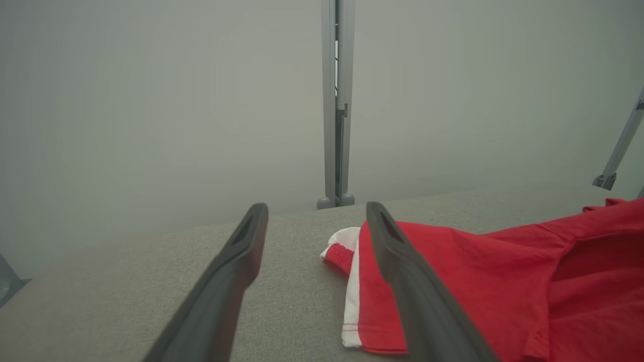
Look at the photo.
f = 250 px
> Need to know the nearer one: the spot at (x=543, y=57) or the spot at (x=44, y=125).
The spot at (x=44, y=125).
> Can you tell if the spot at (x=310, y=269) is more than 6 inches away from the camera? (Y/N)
Y.
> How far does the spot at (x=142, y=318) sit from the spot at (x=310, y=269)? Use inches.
7.2 inches.
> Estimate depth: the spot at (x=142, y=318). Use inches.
9.7 inches.
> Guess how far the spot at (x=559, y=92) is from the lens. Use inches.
27.4 inches.
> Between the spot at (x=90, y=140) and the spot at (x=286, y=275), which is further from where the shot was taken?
The spot at (x=90, y=140).
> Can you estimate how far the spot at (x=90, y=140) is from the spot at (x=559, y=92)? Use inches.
49.8 inches.
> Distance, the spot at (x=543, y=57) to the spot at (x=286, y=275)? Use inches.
34.3 inches.
